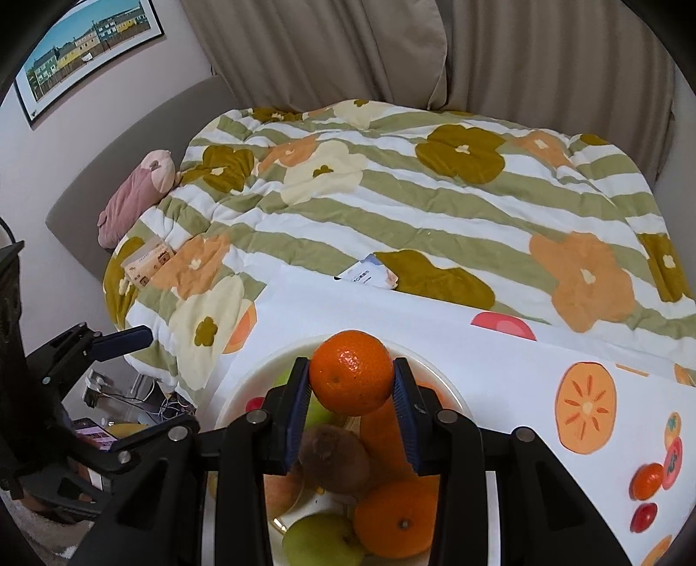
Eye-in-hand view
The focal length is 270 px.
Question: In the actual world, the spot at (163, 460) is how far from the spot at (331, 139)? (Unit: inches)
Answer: Approx. 35 inches

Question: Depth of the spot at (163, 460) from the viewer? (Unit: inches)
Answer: Approx. 2 inches

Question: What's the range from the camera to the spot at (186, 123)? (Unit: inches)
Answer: Approx. 32 inches

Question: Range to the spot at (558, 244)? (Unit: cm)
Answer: Approx. 42 centimetres

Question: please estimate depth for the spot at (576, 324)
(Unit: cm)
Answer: Approx. 34 centimetres

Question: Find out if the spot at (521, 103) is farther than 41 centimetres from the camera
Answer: Yes

